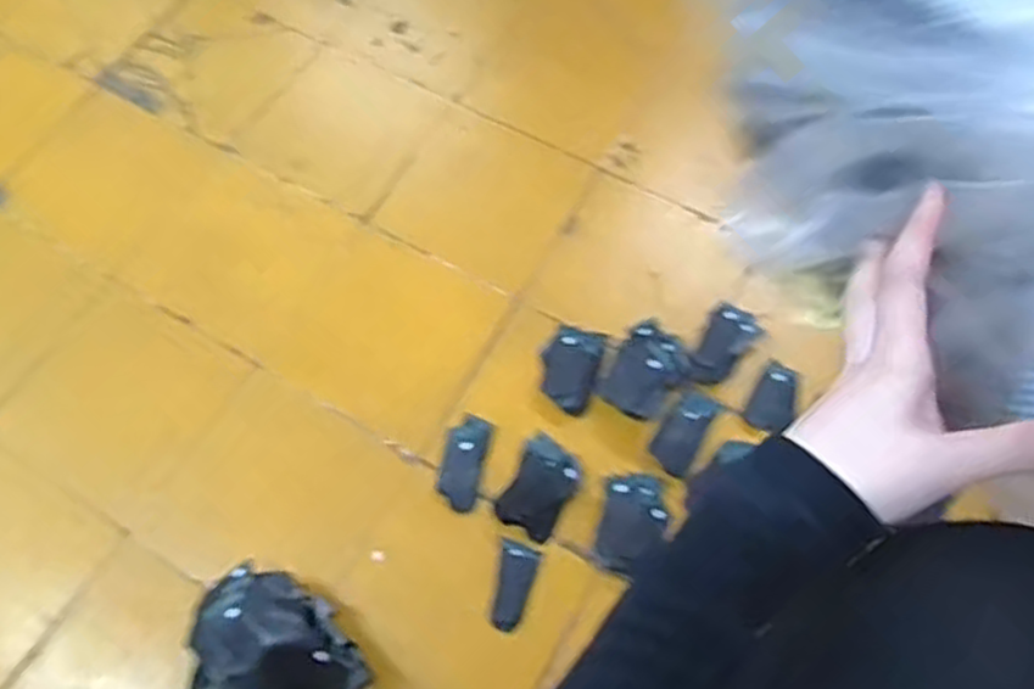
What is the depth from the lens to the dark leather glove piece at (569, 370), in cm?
87.2
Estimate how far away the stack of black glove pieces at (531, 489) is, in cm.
81.9
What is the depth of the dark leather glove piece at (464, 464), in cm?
83.6
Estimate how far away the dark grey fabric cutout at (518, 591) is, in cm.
79.0
